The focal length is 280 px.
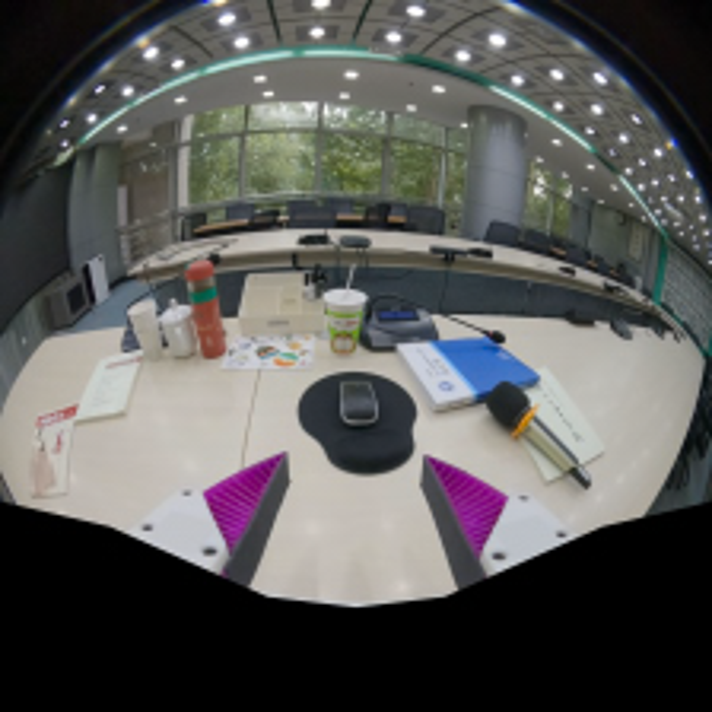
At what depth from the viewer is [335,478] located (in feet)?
1.210

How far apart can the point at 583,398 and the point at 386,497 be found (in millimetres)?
574

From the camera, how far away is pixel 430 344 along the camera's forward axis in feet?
2.134

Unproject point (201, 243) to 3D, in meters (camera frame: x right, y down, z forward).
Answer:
(-1.339, -0.969, 1.995)

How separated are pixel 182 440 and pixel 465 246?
225.4cm

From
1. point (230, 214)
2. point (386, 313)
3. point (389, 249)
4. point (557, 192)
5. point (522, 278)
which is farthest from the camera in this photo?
point (557, 192)

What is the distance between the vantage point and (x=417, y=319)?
0.717 metres

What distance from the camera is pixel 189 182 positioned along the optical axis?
3.738m

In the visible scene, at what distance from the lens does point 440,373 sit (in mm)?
552

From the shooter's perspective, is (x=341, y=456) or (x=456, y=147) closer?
(x=341, y=456)

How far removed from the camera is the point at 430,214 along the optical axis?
2949mm

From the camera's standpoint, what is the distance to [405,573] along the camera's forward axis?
248 millimetres

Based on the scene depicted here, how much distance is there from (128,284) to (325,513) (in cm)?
514.0

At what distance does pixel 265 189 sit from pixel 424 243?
3.839 metres

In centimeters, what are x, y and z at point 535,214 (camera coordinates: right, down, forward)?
(430.3, -337.8, 498.2)

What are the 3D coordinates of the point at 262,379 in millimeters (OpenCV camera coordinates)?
(-193, 50, 545)

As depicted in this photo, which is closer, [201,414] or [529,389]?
[201,414]

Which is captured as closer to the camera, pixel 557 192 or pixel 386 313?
pixel 386 313

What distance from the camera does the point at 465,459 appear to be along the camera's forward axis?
1.310 feet

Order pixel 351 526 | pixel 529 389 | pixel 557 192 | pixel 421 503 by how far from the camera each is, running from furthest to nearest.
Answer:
pixel 557 192 > pixel 529 389 > pixel 421 503 > pixel 351 526

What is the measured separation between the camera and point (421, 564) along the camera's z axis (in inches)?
10.16

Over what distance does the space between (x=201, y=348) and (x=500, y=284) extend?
2483 mm

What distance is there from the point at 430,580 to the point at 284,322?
0.624 m
